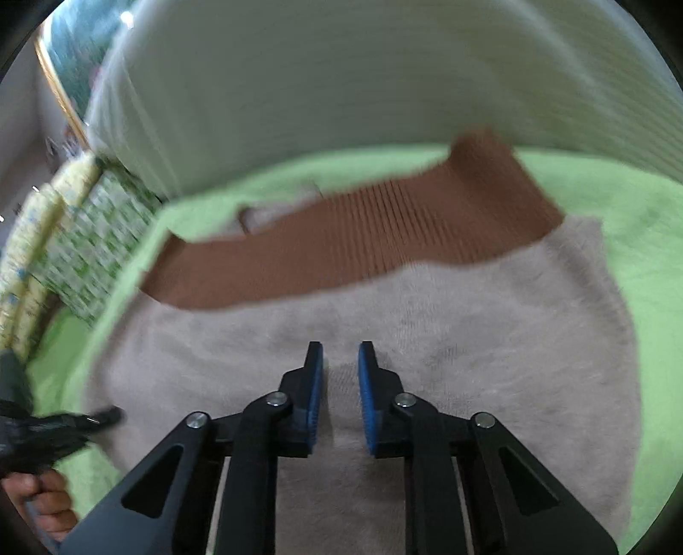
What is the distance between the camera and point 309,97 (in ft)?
0.594

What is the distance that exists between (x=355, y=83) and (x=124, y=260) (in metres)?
0.527

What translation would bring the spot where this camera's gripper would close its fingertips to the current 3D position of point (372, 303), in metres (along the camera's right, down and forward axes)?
(0.017, -0.026, 0.016)

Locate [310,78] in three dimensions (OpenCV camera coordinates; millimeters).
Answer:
(-23, -166, 165)

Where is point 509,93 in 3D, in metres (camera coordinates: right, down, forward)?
(0.121, -0.135, 0.120)

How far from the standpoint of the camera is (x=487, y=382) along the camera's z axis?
4.00 inches

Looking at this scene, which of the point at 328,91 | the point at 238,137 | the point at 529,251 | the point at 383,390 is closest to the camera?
the point at 383,390

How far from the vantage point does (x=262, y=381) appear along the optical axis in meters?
0.142

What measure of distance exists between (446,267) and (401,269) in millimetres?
26

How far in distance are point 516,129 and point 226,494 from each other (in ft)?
0.822

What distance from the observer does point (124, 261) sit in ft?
1.332

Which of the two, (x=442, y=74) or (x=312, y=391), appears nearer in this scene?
(x=312, y=391)

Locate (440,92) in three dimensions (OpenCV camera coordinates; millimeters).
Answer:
(74, -139, 143)

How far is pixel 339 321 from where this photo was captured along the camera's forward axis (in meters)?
0.146

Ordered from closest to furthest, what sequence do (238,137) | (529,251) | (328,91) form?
1. (529,251)
2. (328,91)
3. (238,137)

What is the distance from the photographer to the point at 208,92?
0.631 feet

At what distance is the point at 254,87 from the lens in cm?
18.1

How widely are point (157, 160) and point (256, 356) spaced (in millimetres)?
367

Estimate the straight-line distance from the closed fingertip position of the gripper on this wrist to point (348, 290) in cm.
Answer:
4.2

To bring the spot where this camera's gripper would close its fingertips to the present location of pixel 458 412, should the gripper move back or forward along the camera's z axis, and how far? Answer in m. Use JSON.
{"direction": "back", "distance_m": 0.031}

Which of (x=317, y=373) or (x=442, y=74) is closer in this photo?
(x=317, y=373)

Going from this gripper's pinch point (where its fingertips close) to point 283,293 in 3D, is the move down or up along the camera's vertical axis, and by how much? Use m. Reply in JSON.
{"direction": "up", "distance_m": 0.030}

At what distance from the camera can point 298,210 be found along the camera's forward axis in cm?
21.2

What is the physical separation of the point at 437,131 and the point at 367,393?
192 mm

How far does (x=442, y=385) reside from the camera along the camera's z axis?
0.354 feet

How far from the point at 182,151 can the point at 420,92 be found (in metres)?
0.300

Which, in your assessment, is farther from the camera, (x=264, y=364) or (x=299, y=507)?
(x=264, y=364)
